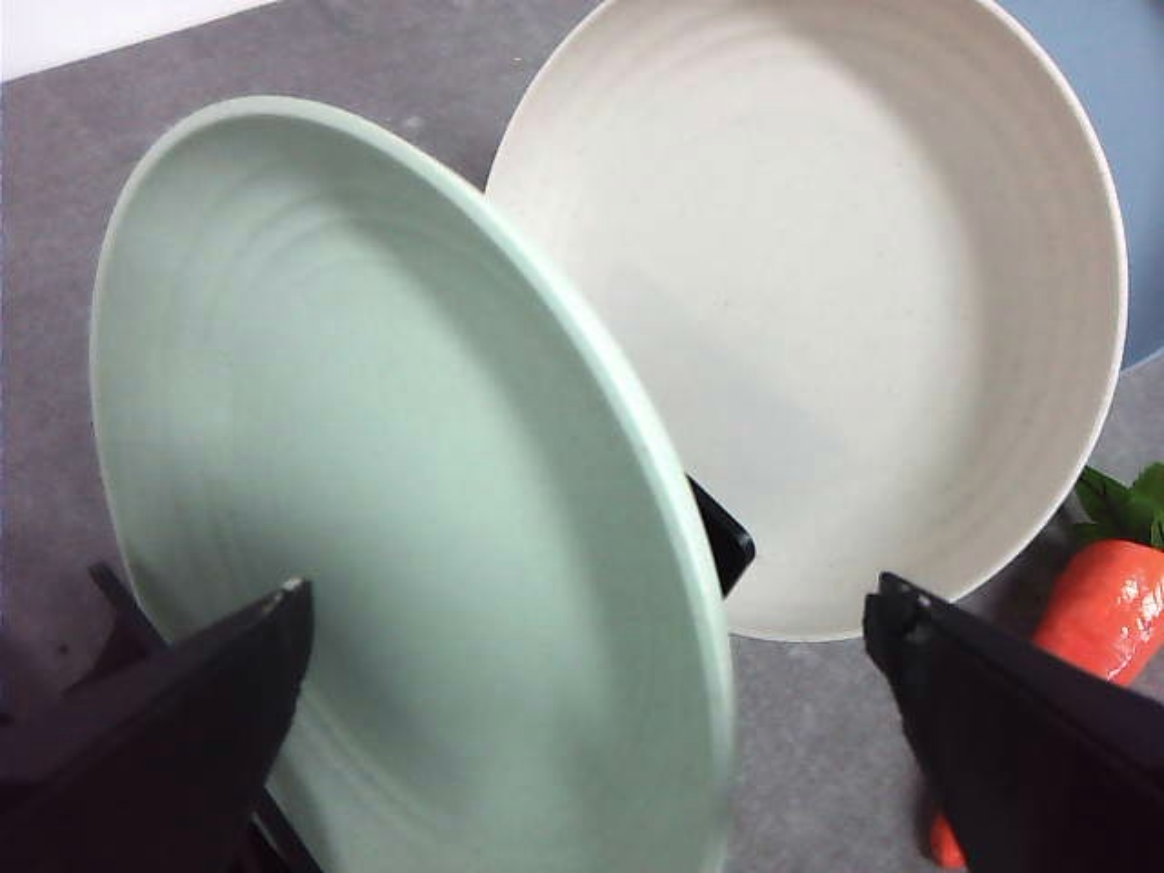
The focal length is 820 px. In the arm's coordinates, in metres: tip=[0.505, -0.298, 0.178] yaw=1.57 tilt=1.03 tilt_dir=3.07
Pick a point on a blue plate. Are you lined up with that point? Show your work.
Blue plate: at (1104, 44)
Where the gripper would land if lowered straight down: (575, 688)
Error right in the picture: about 0.197 m
Error up in the picture: about 0.248 m
Picture right, in the arm's axes = (cos(yaw), sin(yaw)) = (cos(1.57), sin(1.57)) = (0.001, 1.000)
Picture up, in the arm's axes = (-sin(yaw), cos(yaw)) = (-1.000, 0.001)
Move = error right * picture right + error up * picture up = 0.197 * (0.001, 1.000) + 0.248 * (-1.000, 0.001) = (-0.248, 0.197) m
Goal = tip + move = (0.505, -0.298) + (-0.248, 0.197) = (0.257, -0.101) m
Length of the move = sqrt((-0.248)^2 + 0.197^2) = 0.317 m
Lined up (within 0.02 m)? 0.317 >= 0.02, so no
